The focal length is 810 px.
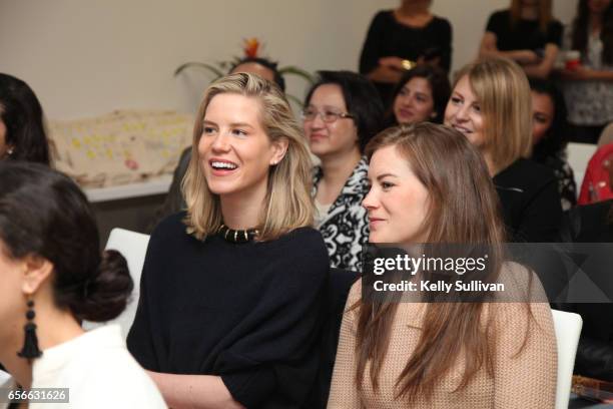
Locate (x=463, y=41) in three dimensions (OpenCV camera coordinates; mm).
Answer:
(1308, -1358, 6762)

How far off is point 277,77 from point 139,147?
1208 mm

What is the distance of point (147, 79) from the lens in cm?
490

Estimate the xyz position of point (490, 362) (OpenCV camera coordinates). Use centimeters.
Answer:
(38, 33, 168)

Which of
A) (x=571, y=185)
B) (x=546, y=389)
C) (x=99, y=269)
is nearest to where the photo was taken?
(x=99, y=269)

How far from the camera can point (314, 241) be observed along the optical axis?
207cm

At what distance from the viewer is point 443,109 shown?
3.77 metres

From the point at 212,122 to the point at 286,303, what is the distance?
54 cm

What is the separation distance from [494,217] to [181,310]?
840 mm

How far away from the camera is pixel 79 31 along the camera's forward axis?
4.53m

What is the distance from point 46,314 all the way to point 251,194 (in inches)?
37.3

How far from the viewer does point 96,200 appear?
13.6 feet

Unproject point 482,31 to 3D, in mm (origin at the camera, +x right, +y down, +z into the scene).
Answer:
(1493, -1467, 6883)

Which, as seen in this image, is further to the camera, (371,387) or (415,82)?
(415,82)

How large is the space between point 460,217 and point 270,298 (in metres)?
0.52

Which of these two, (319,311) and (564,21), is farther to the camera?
(564,21)

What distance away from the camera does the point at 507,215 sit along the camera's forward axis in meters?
2.82

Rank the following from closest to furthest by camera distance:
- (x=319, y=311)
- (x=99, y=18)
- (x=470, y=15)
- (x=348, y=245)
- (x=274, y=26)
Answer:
(x=319, y=311) < (x=348, y=245) < (x=99, y=18) < (x=274, y=26) < (x=470, y=15)

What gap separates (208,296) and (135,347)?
0.26 metres

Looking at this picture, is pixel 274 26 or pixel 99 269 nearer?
pixel 99 269

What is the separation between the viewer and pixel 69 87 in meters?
4.54

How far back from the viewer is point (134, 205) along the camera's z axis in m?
4.51

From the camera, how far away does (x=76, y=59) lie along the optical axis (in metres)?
4.54
